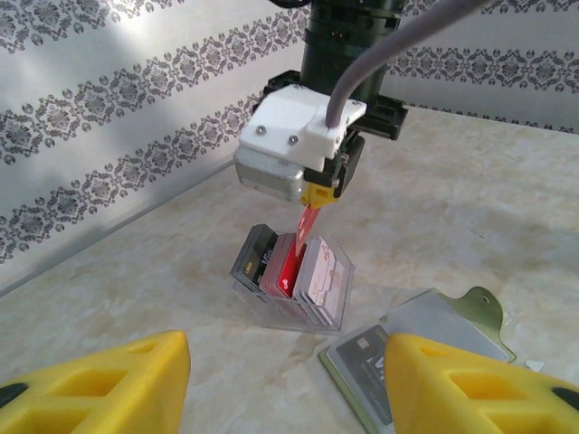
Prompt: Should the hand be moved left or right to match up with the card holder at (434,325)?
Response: right

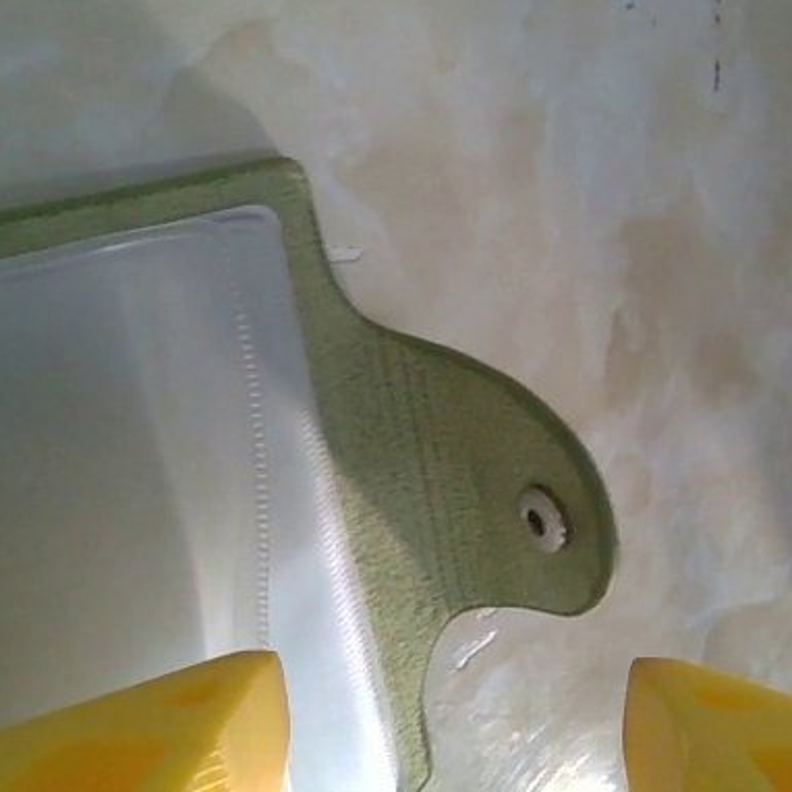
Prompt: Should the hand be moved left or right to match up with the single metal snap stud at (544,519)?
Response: right

